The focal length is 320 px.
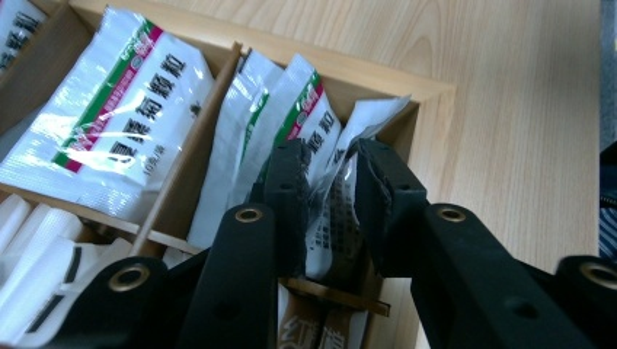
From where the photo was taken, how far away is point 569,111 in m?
0.20

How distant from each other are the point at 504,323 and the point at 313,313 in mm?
72

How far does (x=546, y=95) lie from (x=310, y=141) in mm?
182

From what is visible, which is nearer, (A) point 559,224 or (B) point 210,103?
(B) point 210,103

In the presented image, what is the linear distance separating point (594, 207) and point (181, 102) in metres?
0.22

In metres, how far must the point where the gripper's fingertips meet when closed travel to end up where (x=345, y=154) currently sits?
0.01

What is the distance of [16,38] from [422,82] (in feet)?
0.49

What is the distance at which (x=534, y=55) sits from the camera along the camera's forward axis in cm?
21.4

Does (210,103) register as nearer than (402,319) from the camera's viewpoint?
No

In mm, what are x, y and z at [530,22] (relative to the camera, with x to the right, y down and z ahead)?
(159, -109, 225)

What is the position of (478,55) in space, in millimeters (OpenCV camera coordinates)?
(114, -80, 212)

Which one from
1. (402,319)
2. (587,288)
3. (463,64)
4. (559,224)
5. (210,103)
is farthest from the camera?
(463,64)

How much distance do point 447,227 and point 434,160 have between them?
0.04m

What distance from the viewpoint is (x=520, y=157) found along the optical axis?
0.19 m

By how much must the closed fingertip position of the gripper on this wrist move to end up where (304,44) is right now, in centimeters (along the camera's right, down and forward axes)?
(-1.1, -4.9, 0.3)

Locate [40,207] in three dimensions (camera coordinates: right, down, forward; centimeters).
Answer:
(-7.9, 1.0, 9.3)

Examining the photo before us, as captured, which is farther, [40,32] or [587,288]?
[40,32]

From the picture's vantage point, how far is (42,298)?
0.09m

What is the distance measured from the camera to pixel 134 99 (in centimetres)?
10.7

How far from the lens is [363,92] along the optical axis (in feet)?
0.37

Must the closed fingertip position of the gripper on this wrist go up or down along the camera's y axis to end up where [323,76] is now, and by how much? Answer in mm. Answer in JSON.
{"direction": "up", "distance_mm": 37}

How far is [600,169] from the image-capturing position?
200 millimetres

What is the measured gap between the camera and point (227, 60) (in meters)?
0.11

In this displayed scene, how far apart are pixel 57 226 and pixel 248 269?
72mm

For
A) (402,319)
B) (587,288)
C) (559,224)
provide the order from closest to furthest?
1. (587,288)
2. (402,319)
3. (559,224)

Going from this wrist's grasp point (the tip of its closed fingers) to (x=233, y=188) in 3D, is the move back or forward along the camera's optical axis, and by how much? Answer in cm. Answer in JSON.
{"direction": "back", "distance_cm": 1.7}

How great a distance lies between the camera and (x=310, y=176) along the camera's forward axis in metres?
0.11
